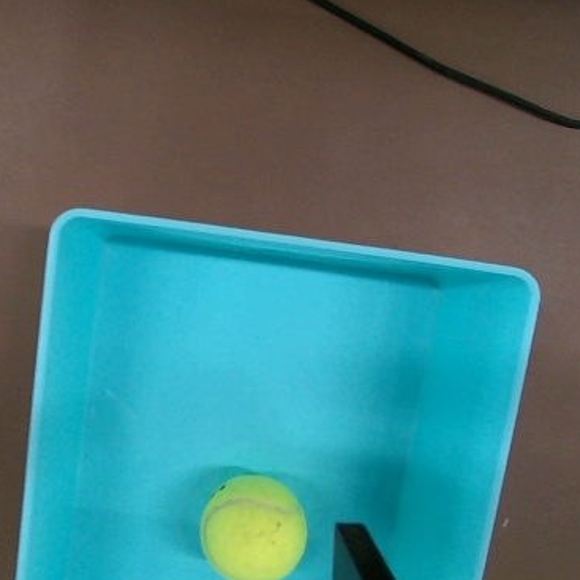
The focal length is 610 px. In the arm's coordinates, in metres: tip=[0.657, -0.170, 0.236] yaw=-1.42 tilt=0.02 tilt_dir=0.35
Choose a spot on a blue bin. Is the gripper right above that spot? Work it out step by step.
Blue bin: pixel (207, 354)
Spot straight below the gripper: (181, 370)
Gap right in the image: about 0.017 m
Gap up in the image: about 0.010 m
Image right, in the arm's axes = (cos(yaw), sin(yaw)) = (cos(-1.42), sin(-1.42)) = (0.150, -0.989)
Image up, in the arm's axes = (-sin(yaw), cos(yaw)) = (0.989, 0.150)
Move = gap right * image right + gap up * image up = 0.017 * (0.150, -0.989) + 0.010 * (0.989, 0.150) = (0.012, -0.015) m
Goal = tip + move = (0.657, -0.170) + (0.012, -0.015) = (0.669, -0.185) m
Distance to move = sqrt(0.012^2 + (-0.015)^2) = 0.019 m
Lined up (within 0.02 m)? 0.019 < 0.02, so yes
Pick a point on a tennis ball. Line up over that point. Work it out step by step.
Tennis ball: pixel (253, 528)
Spot straight below the gripper: (181, 370)
Gap right in the image: about 0.041 m
Gap up in the image: about -0.082 m
Image right, in the arm's axes = (cos(yaw), sin(yaw)) = (cos(-1.42), sin(-1.42)) = (0.150, -0.989)
Image up, in the arm's axes = (-sin(yaw), cos(yaw)) = (0.989, 0.150)
Move = gap right * image right + gap up * image up = 0.041 * (0.150, -0.989) + (-0.082) * (0.989, 0.150) = (-0.075, -0.053) m
Goal = tip + move = (0.657, -0.170) + (-0.075, -0.053) = (0.582, -0.223) m
Distance to move = sqrt((-0.075)^2 + (-0.053)^2) = 0.092 m
Lined up before the move (within 0.02 m)? 0.092 >= 0.02, so no
